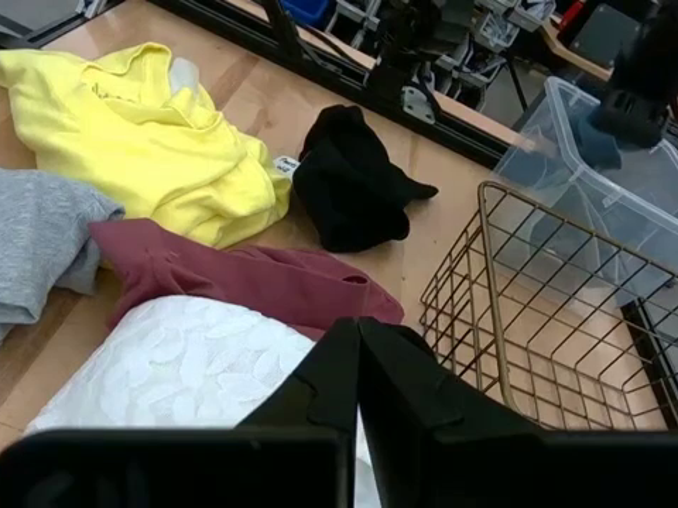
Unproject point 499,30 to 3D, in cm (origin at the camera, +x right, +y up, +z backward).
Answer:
(73.6, 103.4, -214.6)

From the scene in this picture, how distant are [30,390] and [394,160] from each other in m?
0.47

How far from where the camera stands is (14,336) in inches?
10.11

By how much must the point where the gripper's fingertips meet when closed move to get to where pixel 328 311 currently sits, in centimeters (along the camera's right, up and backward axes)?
(-1.1, -2.0, -20.1)

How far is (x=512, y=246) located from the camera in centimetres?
51.1

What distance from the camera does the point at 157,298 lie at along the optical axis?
0.25 metres

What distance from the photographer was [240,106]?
526 mm

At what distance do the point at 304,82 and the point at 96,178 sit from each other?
0.40 metres

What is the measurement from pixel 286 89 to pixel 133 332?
1.499 feet

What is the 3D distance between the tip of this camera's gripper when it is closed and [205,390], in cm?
12.7

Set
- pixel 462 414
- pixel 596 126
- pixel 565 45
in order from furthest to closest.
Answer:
pixel 565 45 → pixel 596 126 → pixel 462 414

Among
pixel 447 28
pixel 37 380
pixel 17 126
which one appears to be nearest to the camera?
pixel 37 380

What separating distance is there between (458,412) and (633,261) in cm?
45.3

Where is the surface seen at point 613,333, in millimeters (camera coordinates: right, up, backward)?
(309, -90, -531)

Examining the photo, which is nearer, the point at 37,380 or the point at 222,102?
the point at 37,380

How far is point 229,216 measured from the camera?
1.142 ft

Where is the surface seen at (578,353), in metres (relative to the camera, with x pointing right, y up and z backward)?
(0.246, -0.103, -0.482)

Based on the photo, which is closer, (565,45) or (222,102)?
(222,102)

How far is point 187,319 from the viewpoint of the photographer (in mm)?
231

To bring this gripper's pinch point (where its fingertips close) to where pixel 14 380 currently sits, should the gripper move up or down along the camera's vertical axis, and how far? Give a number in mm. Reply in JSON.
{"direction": "down", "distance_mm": 52}

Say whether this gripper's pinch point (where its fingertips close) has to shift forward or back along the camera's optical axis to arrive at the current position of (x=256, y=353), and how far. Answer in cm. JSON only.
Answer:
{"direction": "forward", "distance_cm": 12.5}

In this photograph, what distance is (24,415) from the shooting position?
23.3cm

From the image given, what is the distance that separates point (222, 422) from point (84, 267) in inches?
5.73

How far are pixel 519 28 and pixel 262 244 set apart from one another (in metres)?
2.22

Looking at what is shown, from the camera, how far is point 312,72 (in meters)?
0.64

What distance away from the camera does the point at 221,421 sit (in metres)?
0.20

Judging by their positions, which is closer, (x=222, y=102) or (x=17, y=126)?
(x=17, y=126)
